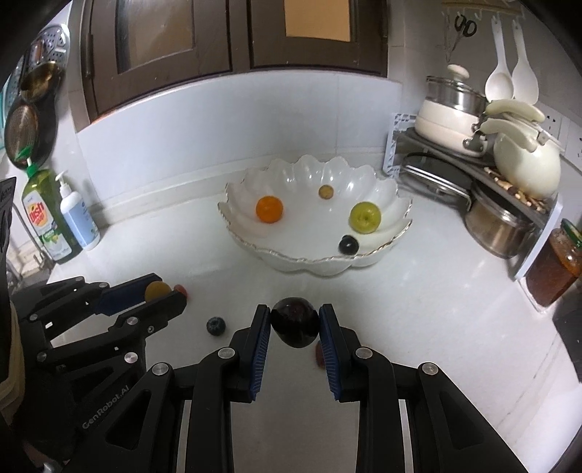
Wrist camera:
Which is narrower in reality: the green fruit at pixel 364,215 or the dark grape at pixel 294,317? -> dark grape
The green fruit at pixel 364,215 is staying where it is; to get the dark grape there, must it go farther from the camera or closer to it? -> farther
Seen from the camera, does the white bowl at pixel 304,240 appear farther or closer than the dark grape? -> farther
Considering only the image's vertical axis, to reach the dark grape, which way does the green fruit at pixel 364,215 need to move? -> down
